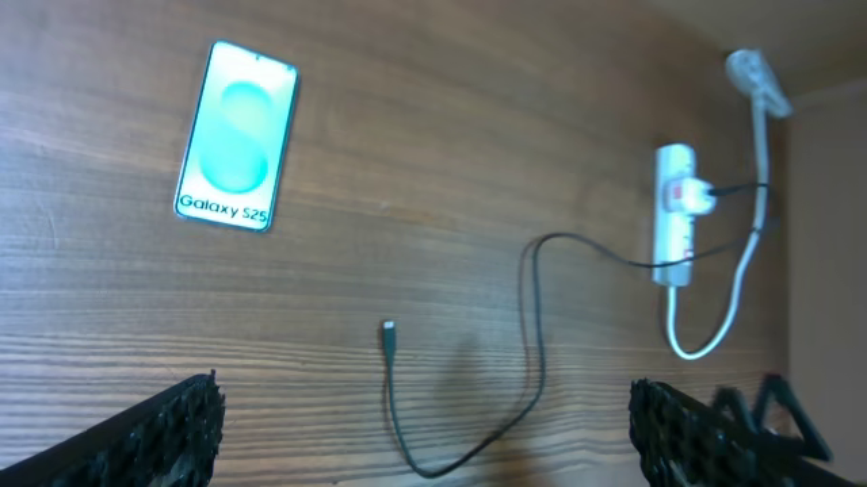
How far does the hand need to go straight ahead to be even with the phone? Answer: 28.2 cm
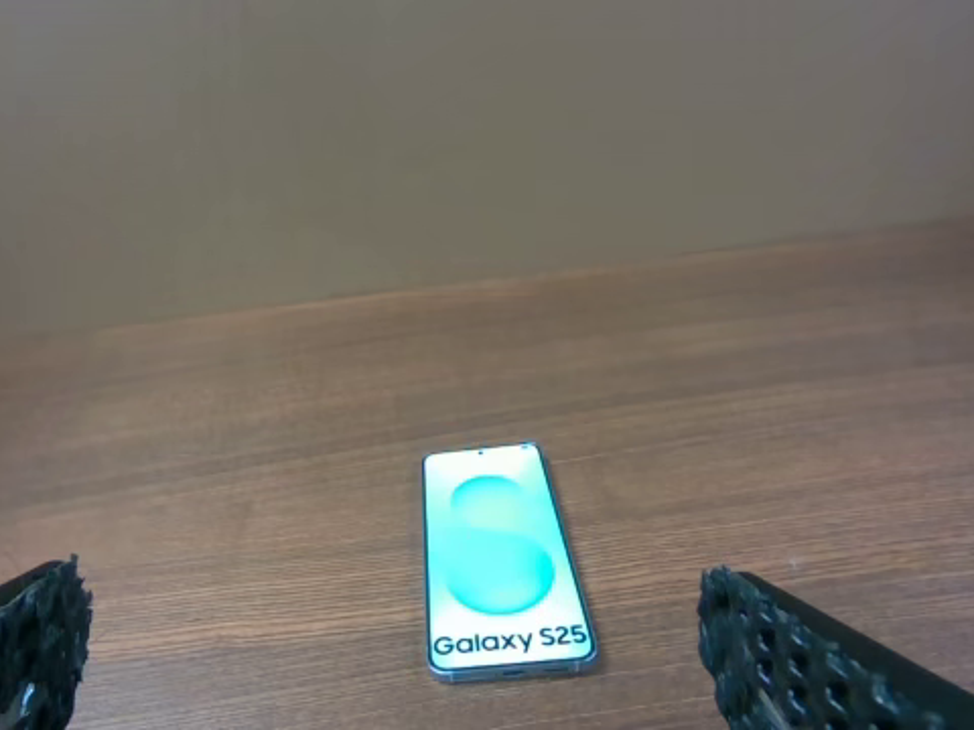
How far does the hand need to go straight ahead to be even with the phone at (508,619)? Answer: 13.8 cm
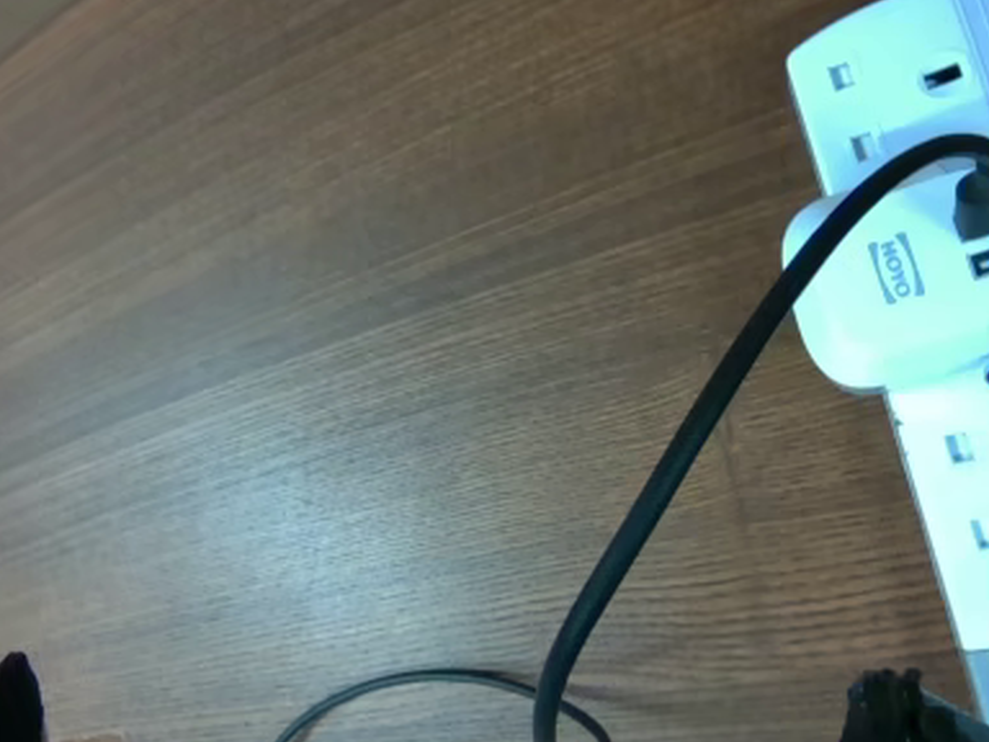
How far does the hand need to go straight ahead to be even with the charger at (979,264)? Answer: 11.5 cm
